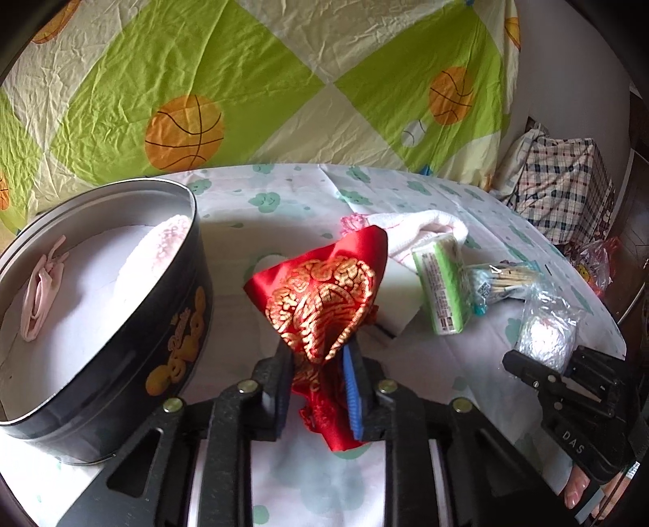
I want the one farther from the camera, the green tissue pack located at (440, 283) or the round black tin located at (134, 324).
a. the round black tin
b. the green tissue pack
b. the green tissue pack

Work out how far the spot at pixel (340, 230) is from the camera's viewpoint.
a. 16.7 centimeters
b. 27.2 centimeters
b. 27.2 centimeters

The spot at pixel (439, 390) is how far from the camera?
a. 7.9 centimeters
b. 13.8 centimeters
b. 13.8 centimeters

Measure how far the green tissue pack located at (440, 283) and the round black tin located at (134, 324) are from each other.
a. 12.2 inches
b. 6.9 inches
b. 6.9 inches

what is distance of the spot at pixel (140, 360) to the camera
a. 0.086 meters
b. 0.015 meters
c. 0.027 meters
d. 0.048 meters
a. 0.086 meters

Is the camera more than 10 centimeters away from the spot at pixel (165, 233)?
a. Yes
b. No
a. Yes

